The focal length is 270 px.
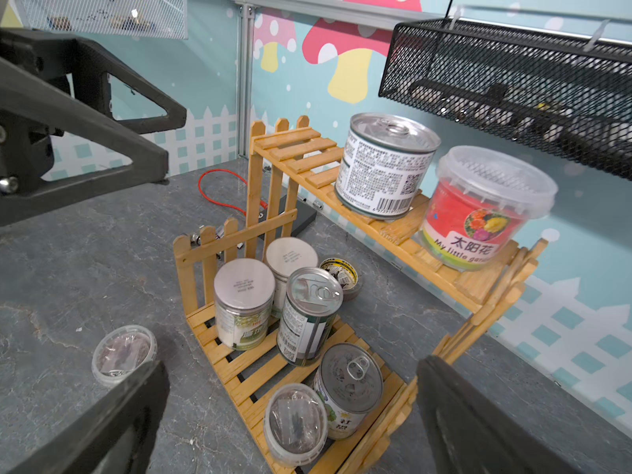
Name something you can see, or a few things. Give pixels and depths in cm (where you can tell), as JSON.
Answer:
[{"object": "shorter pull-tab tin", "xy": [348, 386], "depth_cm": 31.6}, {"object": "small clear lidded plastic tub", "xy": [295, 422]}]

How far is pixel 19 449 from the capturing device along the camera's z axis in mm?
274

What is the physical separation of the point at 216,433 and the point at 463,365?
1.363ft

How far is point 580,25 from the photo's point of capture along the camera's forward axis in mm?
377

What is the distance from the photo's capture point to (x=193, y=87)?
2.294 ft

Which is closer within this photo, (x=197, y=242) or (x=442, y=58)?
(x=442, y=58)

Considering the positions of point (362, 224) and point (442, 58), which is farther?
point (442, 58)

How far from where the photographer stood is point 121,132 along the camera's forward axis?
0.394 feet

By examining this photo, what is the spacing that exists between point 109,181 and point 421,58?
40.8 cm

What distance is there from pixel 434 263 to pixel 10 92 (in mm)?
255

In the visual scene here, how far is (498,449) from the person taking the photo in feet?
0.217

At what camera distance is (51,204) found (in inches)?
4.72

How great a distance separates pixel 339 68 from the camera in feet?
1.996

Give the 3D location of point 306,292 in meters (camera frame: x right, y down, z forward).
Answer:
(-0.014, 0.067, 0.352)

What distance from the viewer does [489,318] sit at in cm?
19.7

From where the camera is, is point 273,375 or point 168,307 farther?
point 168,307

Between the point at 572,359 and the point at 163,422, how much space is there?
26.71 inches

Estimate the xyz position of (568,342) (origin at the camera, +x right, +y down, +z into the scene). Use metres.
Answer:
(0.443, 0.174, 0.520)
